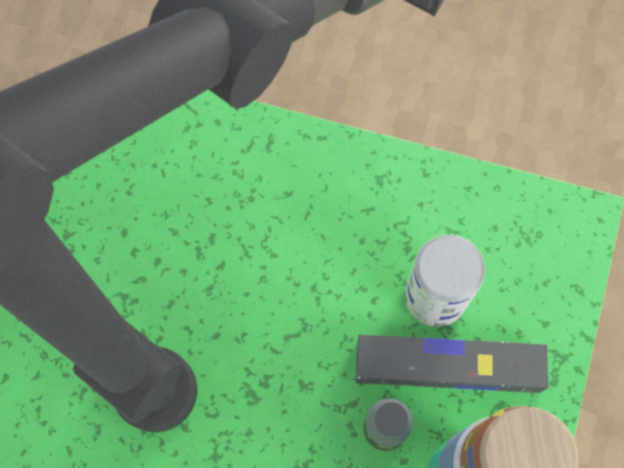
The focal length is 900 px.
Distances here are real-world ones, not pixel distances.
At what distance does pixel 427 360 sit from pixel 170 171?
1.174ft

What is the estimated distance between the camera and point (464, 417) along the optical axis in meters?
0.929

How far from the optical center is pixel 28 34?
185.9 centimetres

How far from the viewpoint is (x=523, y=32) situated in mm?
1840

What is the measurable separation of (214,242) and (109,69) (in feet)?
1.771

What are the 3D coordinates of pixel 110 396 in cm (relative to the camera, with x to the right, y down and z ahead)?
(-17.5, 14.0, 77.3)

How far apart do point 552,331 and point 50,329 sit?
0.585 metres

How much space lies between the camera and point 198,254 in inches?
38.81

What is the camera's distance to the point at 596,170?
1.748m

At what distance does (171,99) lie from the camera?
1.641 ft

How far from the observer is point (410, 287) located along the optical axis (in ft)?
2.959

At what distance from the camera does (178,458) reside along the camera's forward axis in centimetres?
92.1

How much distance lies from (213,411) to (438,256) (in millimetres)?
288

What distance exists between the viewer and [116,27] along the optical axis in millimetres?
1860

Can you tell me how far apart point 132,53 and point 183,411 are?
1.663 ft

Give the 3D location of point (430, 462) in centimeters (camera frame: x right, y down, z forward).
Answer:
(11.7, 22.7, 89.6)

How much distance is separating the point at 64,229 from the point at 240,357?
9.74 inches

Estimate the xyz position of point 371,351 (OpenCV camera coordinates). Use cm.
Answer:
(6.0, 11.9, 91.0)
